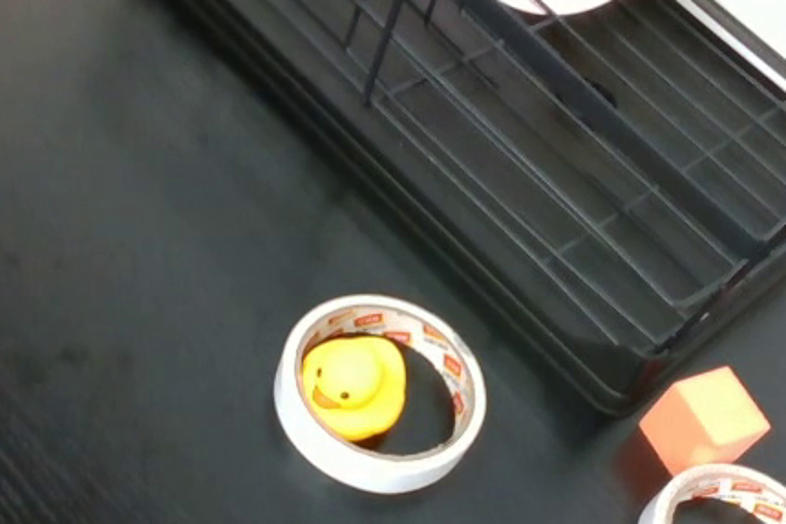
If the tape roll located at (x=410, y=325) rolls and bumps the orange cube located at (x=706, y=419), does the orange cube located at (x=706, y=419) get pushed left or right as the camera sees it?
right
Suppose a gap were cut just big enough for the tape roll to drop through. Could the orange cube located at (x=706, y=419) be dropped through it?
yes
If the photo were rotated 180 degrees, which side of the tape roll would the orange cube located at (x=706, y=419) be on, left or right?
left
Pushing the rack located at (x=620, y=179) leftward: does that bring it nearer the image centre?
yes
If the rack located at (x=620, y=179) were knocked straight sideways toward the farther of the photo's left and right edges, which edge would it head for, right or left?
left
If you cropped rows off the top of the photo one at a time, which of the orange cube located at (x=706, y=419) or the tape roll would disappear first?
the tape roll
